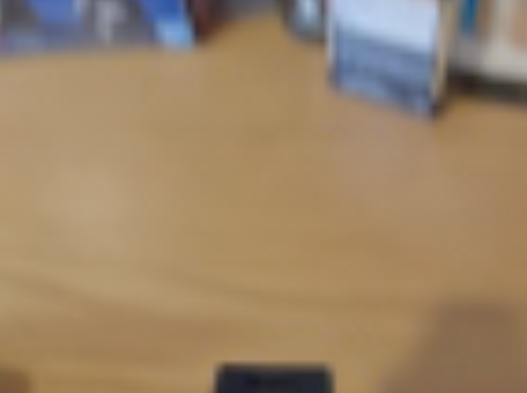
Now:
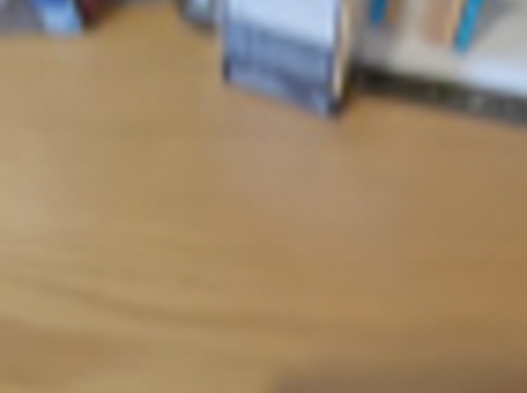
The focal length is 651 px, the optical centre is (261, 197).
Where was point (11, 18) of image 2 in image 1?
[128, 33]
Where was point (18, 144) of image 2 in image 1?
[141, 149]
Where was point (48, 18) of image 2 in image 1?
[162, 33]
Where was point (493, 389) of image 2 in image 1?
out of view
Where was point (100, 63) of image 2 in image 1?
[212, 72]
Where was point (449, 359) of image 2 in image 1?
out of view
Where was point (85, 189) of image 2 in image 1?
[207, 188]
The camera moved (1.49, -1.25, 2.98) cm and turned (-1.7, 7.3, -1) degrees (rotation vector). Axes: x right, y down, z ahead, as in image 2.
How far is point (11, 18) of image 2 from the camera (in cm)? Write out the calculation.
Match in image 1: (128, 33)
Lens distortion: too large to triangulate
Depth by eye: about 36.6 cm
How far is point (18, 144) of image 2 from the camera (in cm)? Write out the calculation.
Match in image 1: (141, 149)
Lens distortion: too large to triangulate
Depth by eye: about 33.9 cm
